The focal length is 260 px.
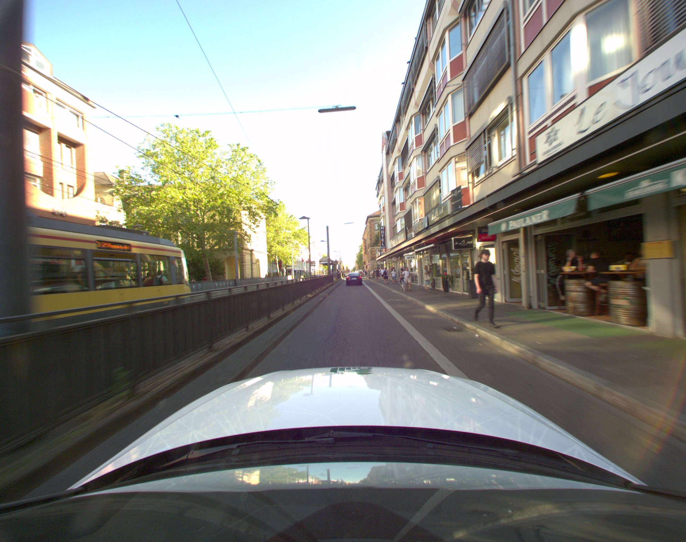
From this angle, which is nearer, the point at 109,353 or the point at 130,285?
the point at 109,353

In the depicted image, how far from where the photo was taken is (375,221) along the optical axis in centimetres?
7354

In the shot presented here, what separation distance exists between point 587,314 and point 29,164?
31.7 feet

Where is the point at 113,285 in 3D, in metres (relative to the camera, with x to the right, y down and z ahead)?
(-7.90, 0.53, 8.66)

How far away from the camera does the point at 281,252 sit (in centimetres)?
6102

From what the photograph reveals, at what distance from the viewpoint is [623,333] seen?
483 cm

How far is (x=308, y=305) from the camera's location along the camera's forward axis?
1094 centimetres

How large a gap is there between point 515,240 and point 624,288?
416cm

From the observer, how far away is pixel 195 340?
3659 millimetres

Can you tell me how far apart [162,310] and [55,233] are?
724 centimetres

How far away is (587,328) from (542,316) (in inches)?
53.4

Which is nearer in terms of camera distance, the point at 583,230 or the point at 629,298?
the point at 629,298

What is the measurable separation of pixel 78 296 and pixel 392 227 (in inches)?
1102

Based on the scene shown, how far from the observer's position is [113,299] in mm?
8496

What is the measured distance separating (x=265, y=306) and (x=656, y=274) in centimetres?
796

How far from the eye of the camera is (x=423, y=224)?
15358 mm

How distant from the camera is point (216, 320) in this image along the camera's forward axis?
4224 mm

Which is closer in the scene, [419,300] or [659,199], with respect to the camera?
[659,199]

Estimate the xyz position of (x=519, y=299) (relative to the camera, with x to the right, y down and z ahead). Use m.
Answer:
(6.20, 1.05, 9.25)

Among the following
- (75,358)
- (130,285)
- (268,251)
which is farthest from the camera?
(268,251)

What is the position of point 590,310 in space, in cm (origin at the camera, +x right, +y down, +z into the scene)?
(603, 99, 638)

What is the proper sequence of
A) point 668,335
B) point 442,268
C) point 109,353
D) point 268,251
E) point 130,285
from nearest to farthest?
point 109,353, point 668,335, point 130,285, point 442,268, point 268,251

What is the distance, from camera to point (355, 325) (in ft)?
24.0
